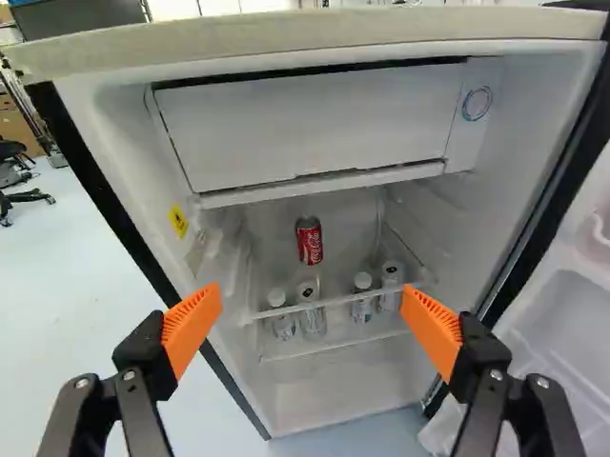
Prompt: Report the depth value at the red can at pixel column 310, row 241.
Response: 51.8cm

Prompt: Looking at this photo, what's the depth of the surface at column 412, row 83?
Response: 24.6cm

Prompt: From where the camera is, is the surface at column 299, row 352 the more distant one compared to the surface at column 558, row 39?
Response: yes

Prompt: how far away is the surface at column 141, row 53 from the camera in this shot
Response: 13.8cm

Prompt: Estimate the camera's range to the surface at column 230, row 353.
Response: 35.0cm

Prompt: What is the true 3D distance from the red can at pixel column 310, row 241 to the surface at column 558, row 39?
Response: 43.7cm

Prompt: Tell me how far it is between the surface at column 230, row 353 and the surface at column 299, row 352.
Response: 23.0cm

